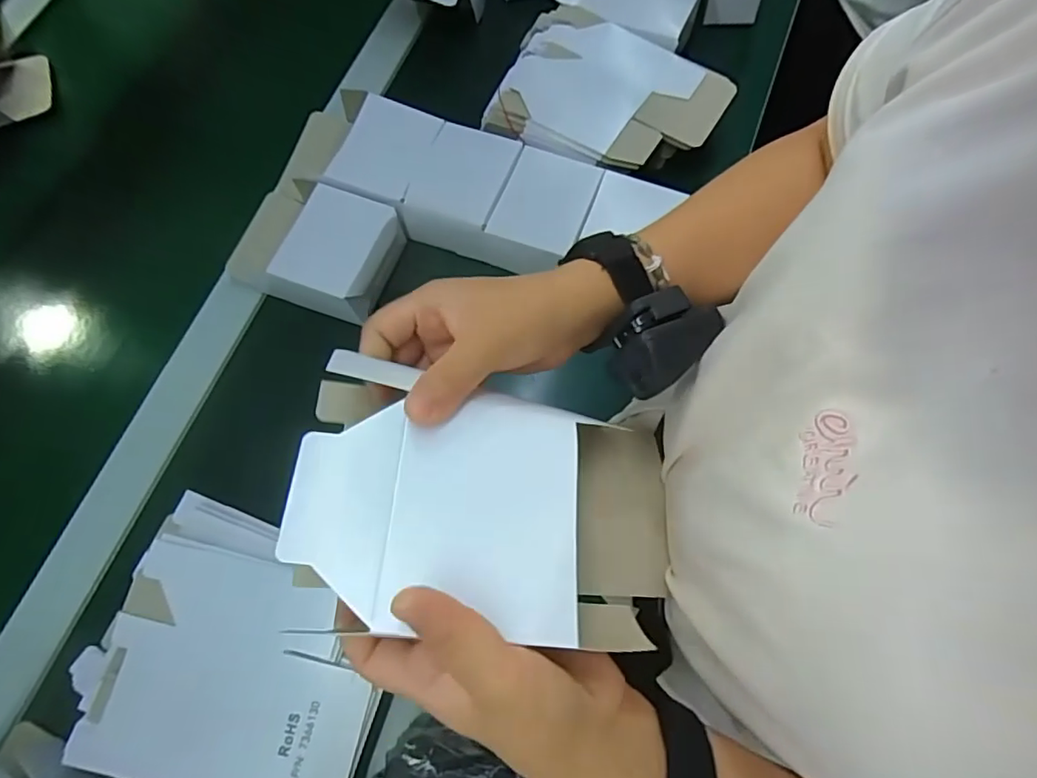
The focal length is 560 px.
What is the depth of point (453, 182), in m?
0.520
